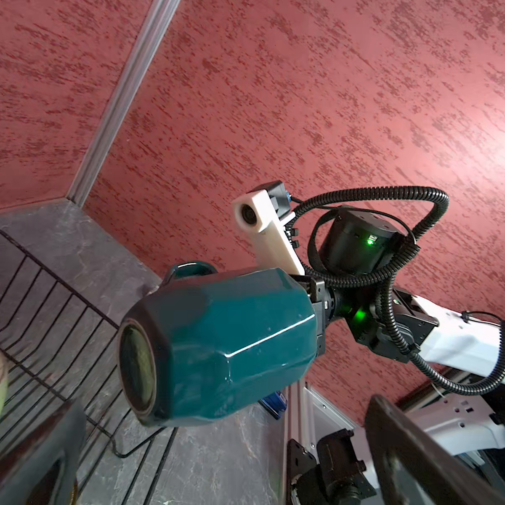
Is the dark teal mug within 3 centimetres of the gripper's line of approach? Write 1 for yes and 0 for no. 1
